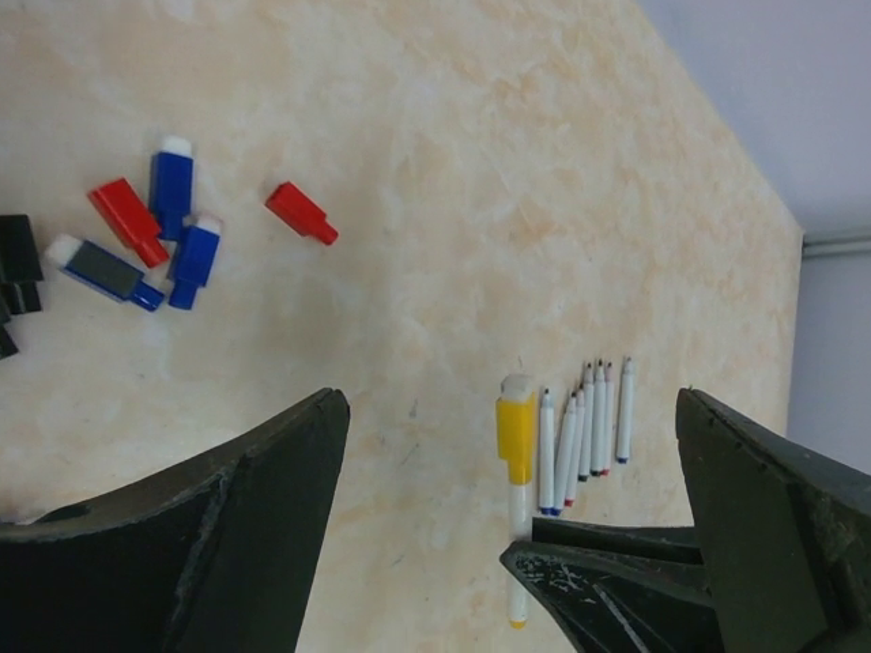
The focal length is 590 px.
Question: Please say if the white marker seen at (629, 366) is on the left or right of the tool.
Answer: Right.

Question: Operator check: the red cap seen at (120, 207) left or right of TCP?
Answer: Left.

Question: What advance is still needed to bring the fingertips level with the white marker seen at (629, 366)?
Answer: About 20.4 centimeters.

